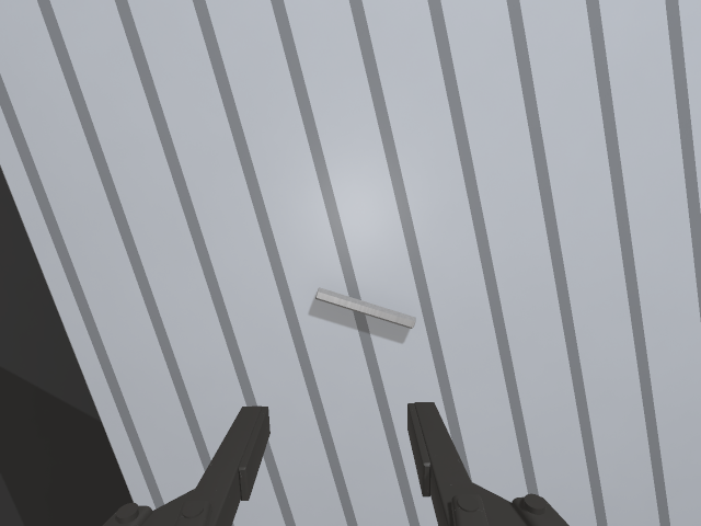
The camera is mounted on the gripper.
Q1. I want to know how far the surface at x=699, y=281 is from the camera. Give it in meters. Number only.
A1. 0.233

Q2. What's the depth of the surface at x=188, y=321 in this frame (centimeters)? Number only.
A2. 24.0

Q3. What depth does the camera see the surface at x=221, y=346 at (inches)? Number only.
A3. 9.6

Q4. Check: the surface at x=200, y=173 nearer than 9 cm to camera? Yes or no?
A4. No.

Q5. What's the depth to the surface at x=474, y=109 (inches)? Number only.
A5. 8.6

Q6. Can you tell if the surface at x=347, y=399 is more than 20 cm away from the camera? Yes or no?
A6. Yes.

